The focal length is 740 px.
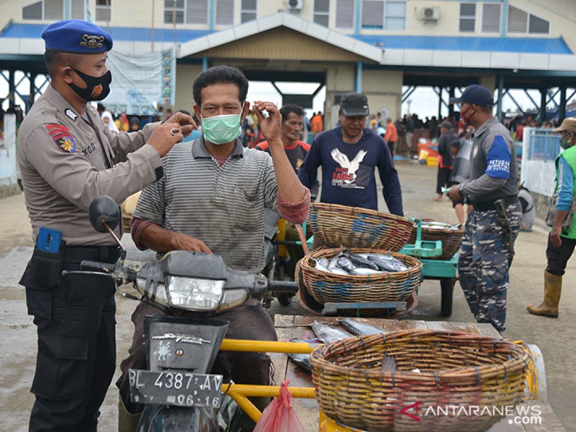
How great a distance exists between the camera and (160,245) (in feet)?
11.5

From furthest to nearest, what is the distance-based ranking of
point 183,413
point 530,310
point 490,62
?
point 490,62
point 530,310
point 183,413

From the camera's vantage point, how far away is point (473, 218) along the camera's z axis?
20.6ft

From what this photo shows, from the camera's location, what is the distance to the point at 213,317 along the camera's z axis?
311cm

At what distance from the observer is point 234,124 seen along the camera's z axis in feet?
11.6

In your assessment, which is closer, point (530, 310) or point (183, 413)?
point (183, 413)

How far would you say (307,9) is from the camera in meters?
31.6

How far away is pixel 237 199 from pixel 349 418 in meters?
1.40

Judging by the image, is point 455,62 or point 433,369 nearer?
point 433,369

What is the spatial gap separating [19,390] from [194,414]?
3012 millimetres

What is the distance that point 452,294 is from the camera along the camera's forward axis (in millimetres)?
7567

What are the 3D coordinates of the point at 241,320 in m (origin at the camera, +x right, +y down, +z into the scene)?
(-0.20, 0.45, 3.21)

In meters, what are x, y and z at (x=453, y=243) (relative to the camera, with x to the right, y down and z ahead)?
(1.67, 0.27, 7.39)

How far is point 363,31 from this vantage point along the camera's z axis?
1246 inches

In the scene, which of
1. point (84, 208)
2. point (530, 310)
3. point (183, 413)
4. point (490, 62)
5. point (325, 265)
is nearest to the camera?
point (183, 413)

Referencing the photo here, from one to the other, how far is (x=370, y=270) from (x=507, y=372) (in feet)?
11.0

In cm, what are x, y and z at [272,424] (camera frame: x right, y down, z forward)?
(-6, 77, 272)

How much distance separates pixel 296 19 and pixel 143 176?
2640cm

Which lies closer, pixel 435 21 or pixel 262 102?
pixel 262 102

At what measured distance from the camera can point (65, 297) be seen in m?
3.20

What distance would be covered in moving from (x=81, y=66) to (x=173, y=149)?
0.67 metres

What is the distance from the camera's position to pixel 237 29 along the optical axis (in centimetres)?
2809

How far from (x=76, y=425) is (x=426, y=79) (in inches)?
1333
